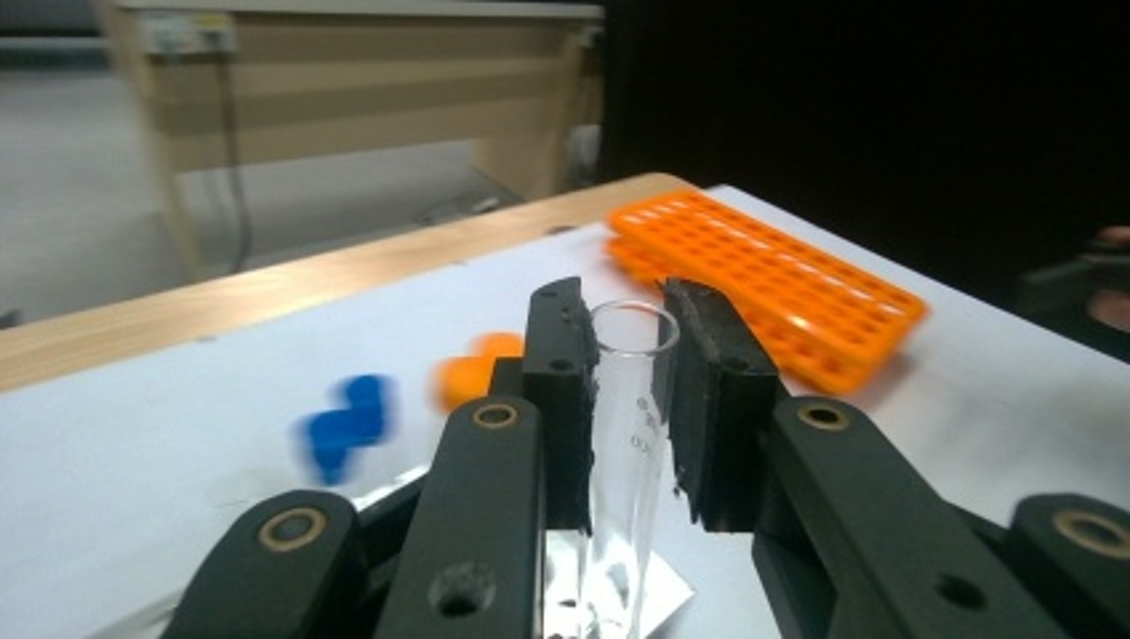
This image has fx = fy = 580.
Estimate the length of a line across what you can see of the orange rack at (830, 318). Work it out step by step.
Actual size ~ 23.8 cm
Edge pixels: (614, 216), (888, 353)
Size in pixels = sqrt((888 - 614)**2 + (353 - 216)**2) = 306 px
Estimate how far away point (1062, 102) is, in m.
0.877
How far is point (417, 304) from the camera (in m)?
0.445
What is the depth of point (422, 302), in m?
0.447
